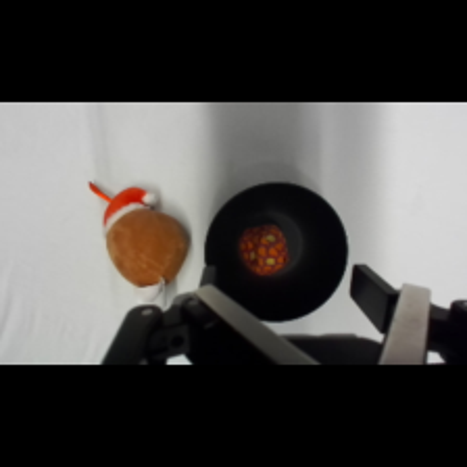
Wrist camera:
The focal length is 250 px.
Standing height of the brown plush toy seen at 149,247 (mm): 74
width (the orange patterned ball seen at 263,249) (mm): 63
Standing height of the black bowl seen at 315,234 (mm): 54
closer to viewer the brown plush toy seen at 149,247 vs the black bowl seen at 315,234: brown plush toy
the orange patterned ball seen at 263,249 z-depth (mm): 360
